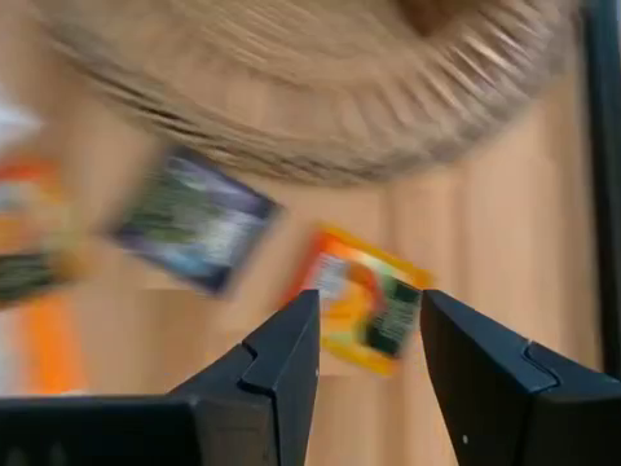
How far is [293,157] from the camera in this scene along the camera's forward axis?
0.246m

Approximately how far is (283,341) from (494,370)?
3.6 cm

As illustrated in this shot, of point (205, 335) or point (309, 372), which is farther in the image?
point (205, 335)

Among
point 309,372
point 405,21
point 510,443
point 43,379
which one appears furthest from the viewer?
point 405,21

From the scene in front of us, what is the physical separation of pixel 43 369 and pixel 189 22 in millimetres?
210

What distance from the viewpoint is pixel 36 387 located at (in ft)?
0.727

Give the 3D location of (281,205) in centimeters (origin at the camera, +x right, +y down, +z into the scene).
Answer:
(-1.7, -1.6, 24.7)

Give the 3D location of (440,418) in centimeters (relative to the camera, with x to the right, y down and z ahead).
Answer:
(7.5, 10.7, 23.4)

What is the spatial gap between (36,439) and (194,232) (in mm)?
207

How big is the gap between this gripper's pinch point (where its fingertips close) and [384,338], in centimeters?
13.8

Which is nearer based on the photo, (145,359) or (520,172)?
(145,359)

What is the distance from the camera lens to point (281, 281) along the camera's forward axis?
0.240 m

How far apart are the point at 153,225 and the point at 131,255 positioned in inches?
0.80

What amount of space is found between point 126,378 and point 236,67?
186mm

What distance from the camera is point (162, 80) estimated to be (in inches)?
9.82

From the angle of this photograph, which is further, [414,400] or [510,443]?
[414,400]

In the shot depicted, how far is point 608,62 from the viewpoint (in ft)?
0.869

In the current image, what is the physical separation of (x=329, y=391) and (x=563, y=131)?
227 mm

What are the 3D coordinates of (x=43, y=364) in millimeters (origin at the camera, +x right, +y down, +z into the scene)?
(-138, 68, 224)

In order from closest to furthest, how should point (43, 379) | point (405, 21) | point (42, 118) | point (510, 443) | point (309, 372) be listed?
point (510, 443) → point (309, 372) → point (43, 379) → point (42, 118) → point (405, 21)

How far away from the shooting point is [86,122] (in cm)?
24.6

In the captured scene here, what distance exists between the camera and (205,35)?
0.256m

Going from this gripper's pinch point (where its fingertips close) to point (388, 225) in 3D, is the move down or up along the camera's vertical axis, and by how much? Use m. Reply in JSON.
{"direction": "up", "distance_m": 0.024}

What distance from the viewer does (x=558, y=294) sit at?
0.823ft

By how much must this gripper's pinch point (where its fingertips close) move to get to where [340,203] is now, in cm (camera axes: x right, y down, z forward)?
(0.1, -3.7, 14.2)

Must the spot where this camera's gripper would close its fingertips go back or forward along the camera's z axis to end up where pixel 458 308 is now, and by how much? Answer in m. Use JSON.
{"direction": "back", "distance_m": 0.018}

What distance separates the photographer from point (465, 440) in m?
0.078
